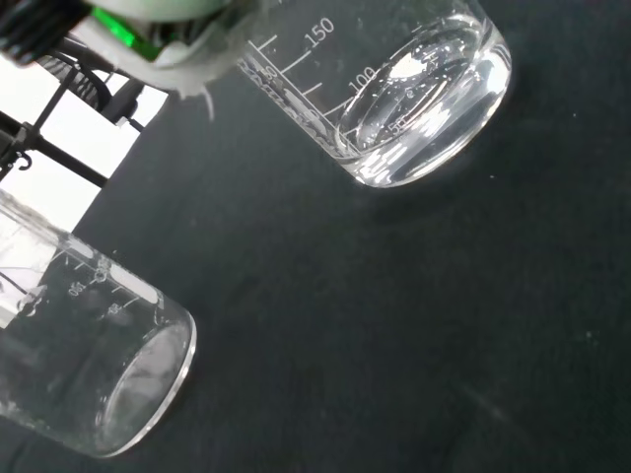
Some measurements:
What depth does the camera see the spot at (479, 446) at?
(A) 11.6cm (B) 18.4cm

(A) 11.6cm

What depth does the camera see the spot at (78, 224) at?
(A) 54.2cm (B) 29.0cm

(A) 54.2cm

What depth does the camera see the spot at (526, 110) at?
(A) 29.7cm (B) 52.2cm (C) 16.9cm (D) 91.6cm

(C) 16.9cm

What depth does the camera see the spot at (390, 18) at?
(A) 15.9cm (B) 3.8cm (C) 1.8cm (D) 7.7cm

(A) 15.9cm

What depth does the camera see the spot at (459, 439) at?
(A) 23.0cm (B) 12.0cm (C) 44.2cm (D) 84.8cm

(B) 12.0cm

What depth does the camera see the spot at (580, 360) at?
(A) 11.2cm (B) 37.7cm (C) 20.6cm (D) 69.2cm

(A) 11.2cm

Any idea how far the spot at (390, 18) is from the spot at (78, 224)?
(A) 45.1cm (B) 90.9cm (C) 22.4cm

(A) 45.1cm

